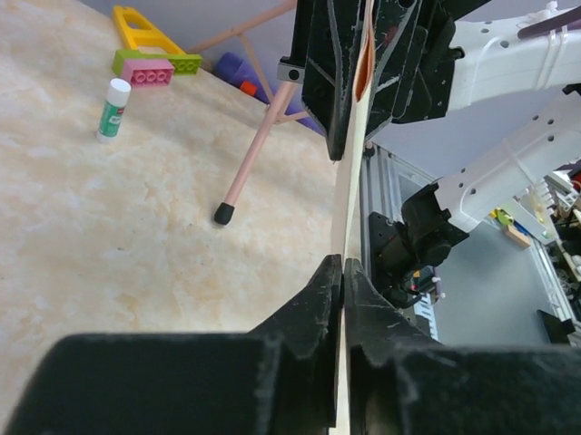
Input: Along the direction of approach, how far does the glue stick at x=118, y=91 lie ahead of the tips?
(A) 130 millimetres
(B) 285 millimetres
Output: (B)
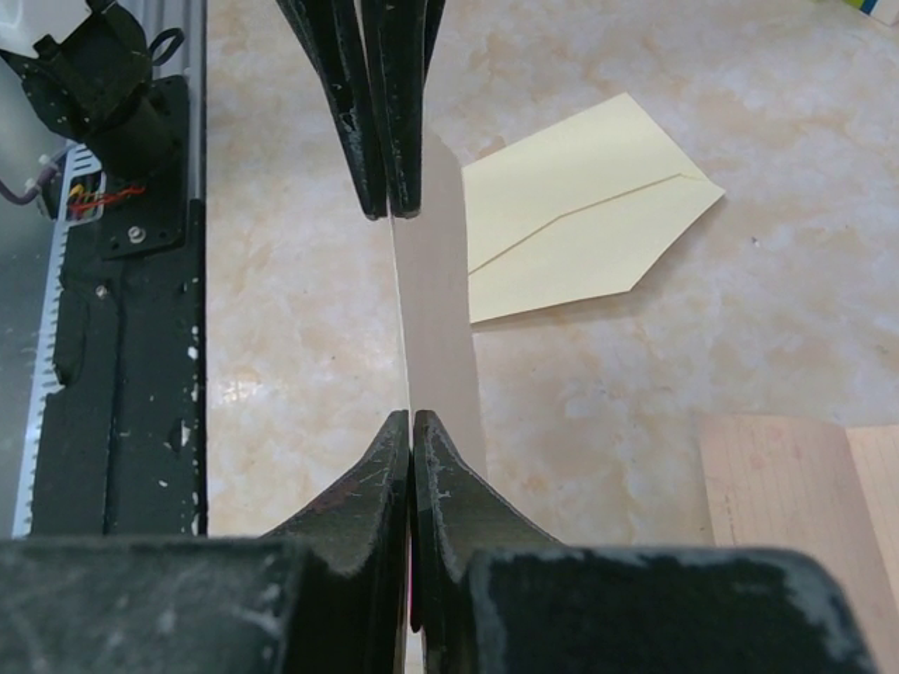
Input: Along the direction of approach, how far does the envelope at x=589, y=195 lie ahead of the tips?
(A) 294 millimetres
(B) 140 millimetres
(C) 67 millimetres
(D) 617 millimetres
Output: (A)
